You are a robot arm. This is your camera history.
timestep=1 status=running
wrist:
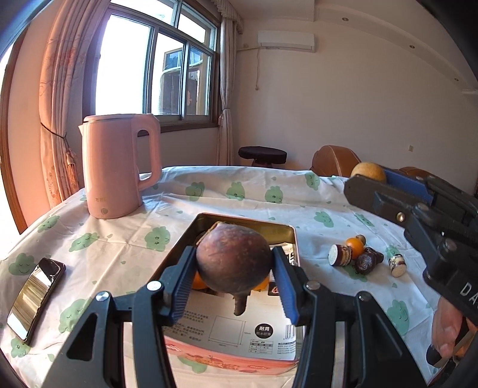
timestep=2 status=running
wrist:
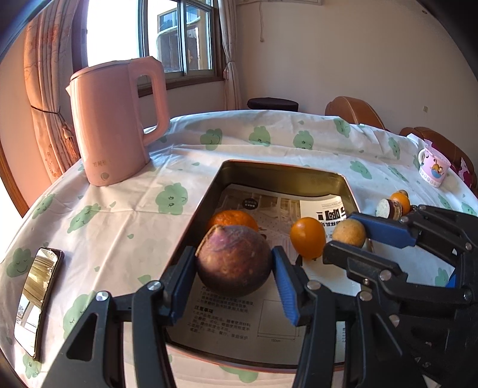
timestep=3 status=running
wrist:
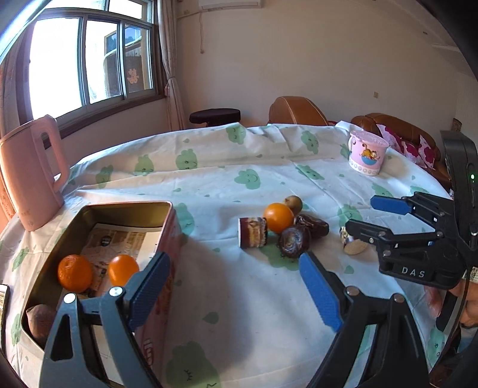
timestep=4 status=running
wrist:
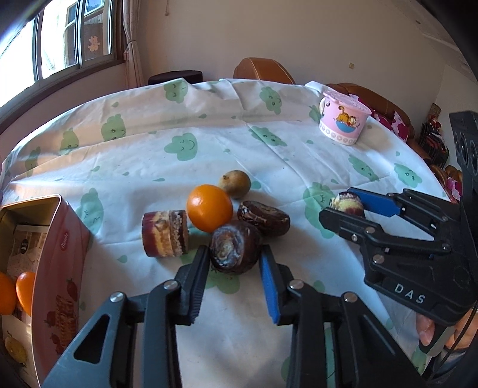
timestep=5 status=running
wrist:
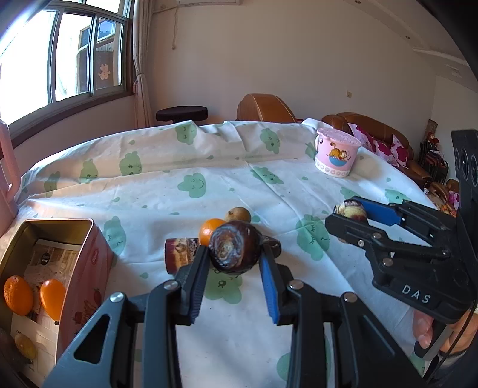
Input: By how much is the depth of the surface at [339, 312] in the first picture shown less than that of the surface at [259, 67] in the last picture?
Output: 175.7 centimetres.
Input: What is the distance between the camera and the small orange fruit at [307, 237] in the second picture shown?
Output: Around 14.8 centimetres.
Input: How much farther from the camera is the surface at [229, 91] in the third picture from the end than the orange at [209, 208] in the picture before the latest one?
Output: 194.1 centimetres.
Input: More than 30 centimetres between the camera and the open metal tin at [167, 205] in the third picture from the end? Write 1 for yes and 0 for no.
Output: 0
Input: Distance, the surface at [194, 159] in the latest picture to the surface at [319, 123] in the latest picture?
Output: Around 37.4 centimetres.
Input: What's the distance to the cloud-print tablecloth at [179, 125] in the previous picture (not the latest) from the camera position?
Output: Around 25.8 centimetres.
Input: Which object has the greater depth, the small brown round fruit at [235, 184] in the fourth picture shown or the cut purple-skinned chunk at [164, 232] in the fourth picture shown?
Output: The small brown round fruit.
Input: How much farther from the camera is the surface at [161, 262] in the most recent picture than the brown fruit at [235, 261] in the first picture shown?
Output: 6.9 centimetres.
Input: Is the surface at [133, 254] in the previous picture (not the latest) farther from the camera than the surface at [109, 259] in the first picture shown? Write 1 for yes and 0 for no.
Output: 0
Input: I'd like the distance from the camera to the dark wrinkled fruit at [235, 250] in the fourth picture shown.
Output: Around 10.7 centimetres.
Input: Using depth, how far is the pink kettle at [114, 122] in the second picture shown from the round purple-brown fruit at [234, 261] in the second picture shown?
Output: Around 28.8 centimetres.
